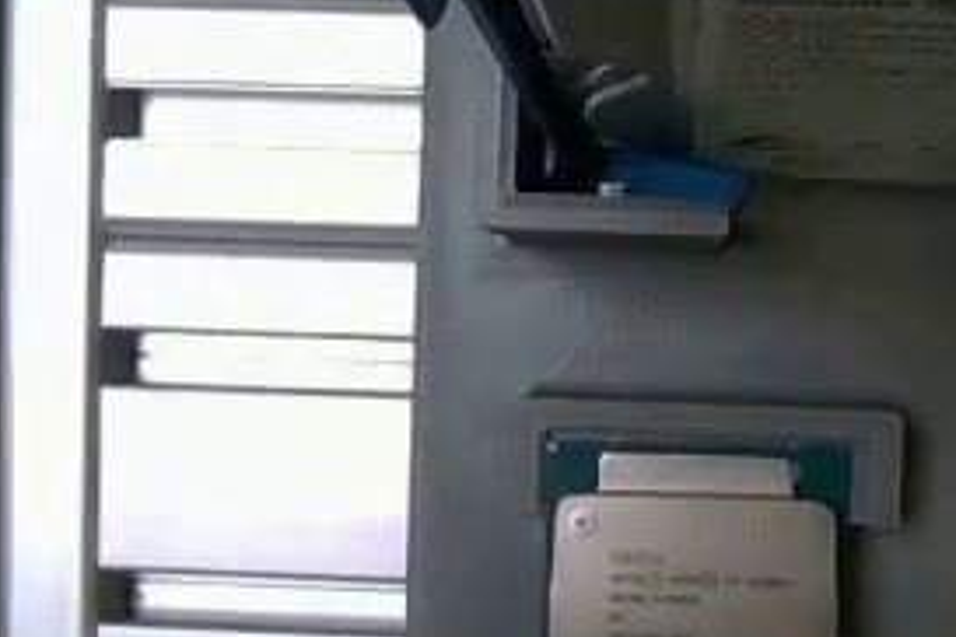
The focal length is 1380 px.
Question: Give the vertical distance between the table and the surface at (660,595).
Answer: Its height is 1.8 centimetres.

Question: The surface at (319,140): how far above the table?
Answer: It's 0.0 centimetres up.

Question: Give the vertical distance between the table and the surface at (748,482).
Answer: It's 1.5 centimetres up.

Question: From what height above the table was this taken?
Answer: The camera is at 21.8 centimetres.

